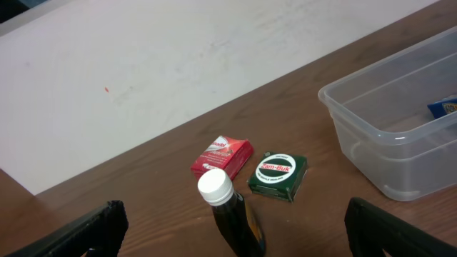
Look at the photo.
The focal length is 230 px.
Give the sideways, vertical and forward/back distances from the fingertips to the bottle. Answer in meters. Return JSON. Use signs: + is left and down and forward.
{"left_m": -0.008, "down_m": 0.106, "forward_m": 0.088}
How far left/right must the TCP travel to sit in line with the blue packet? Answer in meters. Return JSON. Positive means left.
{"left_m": -0.262}
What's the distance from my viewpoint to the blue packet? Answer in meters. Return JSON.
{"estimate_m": 0.281}
